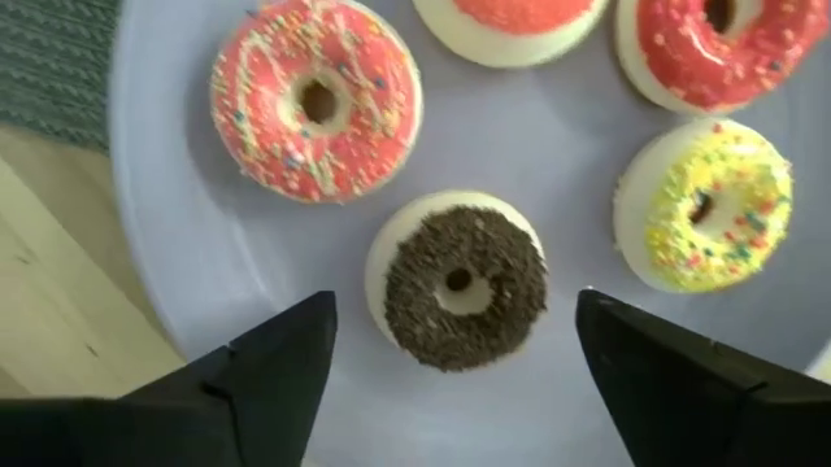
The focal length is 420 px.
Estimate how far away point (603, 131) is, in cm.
12.4
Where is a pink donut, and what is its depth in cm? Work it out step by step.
Pixel: (316, 84)
Edges: (212, 101), (421, 101)
Apparent size = 421 - 212 = 209 px
Actual size ~ 4.9 cm
Distance from the camera = focal length * actual size / apparent size = 420 * 4.9 / 209 = 9.8 cm
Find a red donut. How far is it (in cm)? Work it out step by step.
Pixel: (699, 69)
Edges: (620, 56), (804, 56)
Apparent size = 804 - 620 = 184 px
Actual size ~ 4.3 cm
Distance from the camera = focal length * actual size / apparent size = 420 * 4.3 / 184 = 9.8 cm
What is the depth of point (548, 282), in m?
0.135
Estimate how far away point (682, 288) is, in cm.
11.6
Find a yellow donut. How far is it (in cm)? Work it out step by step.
Pixel: (703, 201)
Edges: (703, 119), (703, 291)
Apparent size = 291 - 119 = 172 px
Actual size ~ 4.6 cm
Distance from the camera = focal length * actual size / apparent size = 420 * 4.6 / 172 = 11.2 cm
